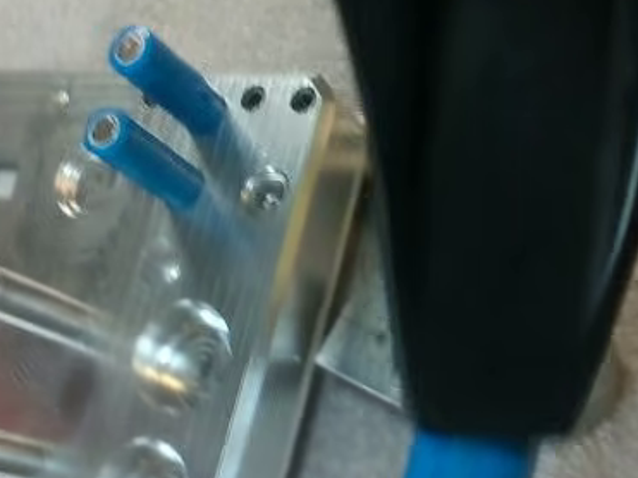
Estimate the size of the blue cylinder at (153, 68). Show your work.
True size ≈ 5.0 cm
Edges: (115, 36), (222, 126)
Apparent size = √((222 - 115)² + (126 - 36)²) = 140 px
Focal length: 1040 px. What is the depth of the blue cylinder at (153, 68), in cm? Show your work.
Distance from the camera = focal length · true size / apparent size = 1040 · 5.0 / 140 = 37.1 cm
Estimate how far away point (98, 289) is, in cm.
39.6
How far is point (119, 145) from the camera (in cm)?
35.0
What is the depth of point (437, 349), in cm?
11.4
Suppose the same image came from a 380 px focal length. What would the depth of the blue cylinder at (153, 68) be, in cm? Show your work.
Distance from the camera = focal length · true size / apparent size = 380 · 5.0 / 140 = 13.6 cm
